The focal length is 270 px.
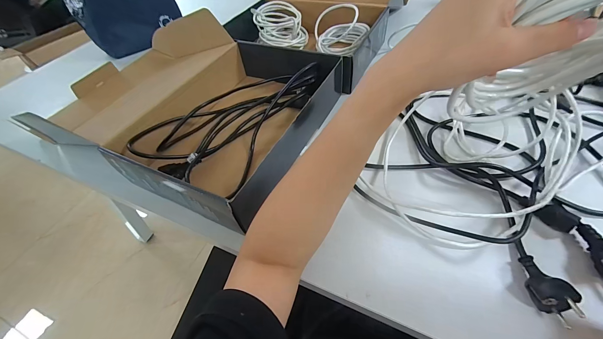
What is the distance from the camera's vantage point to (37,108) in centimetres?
68.6

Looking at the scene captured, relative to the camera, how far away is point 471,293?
11.02 inches

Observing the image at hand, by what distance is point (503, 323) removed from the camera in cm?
26.1

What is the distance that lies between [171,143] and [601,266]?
22.95 inches

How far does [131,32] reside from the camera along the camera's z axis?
2.363 ft

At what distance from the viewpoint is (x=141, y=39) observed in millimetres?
742

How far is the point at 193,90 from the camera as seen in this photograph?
1.626 ft

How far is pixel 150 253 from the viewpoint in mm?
1250

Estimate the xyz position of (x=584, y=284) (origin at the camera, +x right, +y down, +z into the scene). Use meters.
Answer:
(0.292, 0.118, 0.273)

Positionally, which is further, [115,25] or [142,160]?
[115,25]

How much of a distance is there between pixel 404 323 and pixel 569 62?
0.897 ft

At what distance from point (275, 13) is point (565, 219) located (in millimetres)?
698

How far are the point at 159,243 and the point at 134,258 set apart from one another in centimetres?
11.2

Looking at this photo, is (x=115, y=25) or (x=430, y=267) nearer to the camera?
(x=430, y=267)

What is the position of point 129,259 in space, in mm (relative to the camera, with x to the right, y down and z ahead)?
(-771, 404, 1191)

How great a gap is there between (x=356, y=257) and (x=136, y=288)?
4.174ft

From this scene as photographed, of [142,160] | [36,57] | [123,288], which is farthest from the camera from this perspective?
[36,57]

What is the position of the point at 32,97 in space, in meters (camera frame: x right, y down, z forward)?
(-0.701, -0.187, 0.692)

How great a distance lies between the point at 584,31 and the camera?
0.515 ft

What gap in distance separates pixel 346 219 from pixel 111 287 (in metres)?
1.25

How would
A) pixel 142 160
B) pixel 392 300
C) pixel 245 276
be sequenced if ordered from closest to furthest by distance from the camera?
pixel 245 276
pixel 392 300
pixel 142 160

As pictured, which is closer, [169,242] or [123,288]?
[123,288]

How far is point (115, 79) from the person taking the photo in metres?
0.65
